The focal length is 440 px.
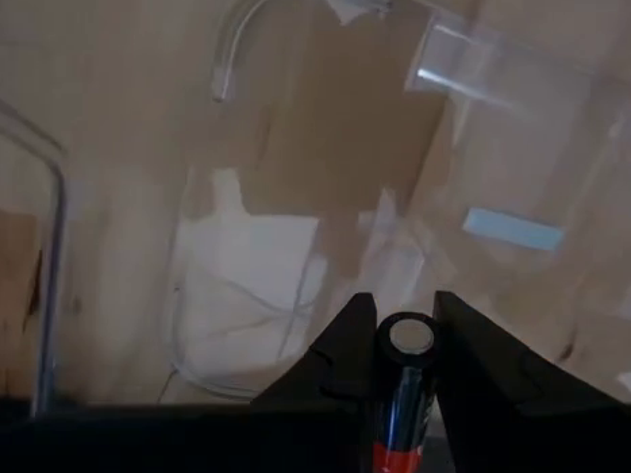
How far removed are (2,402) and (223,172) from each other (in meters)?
0.11

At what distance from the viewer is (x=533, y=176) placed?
14.4cm

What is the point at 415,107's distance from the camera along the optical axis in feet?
0.44

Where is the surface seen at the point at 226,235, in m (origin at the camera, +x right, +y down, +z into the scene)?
(-0.028, 0.000, 0.145)

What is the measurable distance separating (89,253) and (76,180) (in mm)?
24

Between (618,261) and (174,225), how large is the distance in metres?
0.17

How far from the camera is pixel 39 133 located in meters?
0.13

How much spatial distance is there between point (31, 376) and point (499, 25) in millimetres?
192

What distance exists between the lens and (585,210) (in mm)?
151

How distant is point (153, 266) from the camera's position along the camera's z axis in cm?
14.8

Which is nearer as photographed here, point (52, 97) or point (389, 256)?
point (52, 97)

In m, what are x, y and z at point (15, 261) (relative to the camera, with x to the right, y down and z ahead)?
(-0.092, 0.008, 0.143)

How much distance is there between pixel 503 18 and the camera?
0.411 feet

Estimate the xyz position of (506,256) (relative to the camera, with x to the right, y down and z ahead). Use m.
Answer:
(0.071, 0.007, 0.156)

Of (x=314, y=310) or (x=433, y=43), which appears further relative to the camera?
(x=314, y=310)

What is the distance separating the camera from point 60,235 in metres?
0.14

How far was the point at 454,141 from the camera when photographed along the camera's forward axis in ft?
0.45

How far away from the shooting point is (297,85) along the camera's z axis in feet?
0.42

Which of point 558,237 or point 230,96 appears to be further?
point 558,237

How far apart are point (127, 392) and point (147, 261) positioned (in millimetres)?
55

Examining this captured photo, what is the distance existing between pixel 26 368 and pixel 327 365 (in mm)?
137
